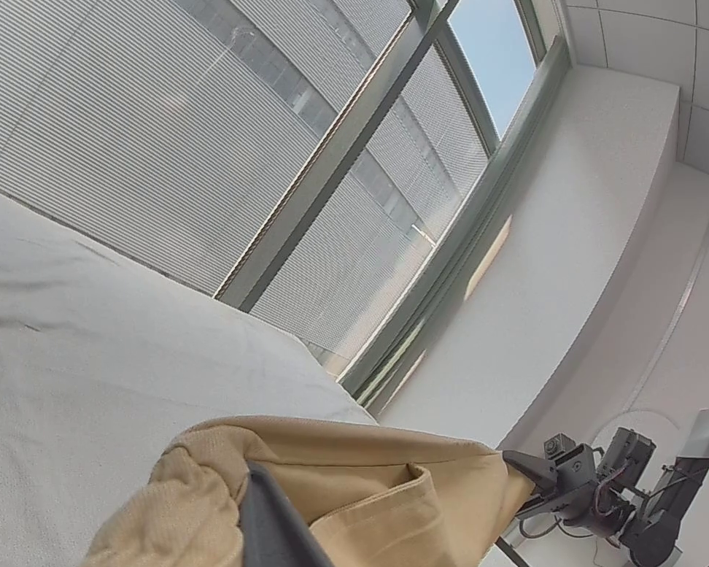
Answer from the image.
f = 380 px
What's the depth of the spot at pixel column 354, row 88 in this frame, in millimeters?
1593mm
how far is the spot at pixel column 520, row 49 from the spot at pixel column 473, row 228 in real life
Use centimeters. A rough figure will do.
129cm
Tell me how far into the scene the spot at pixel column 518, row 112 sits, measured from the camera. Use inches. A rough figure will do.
92in
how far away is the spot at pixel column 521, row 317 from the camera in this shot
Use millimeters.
2125mm
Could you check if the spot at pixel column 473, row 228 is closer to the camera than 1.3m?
No
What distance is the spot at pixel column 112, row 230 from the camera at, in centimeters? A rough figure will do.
109cm
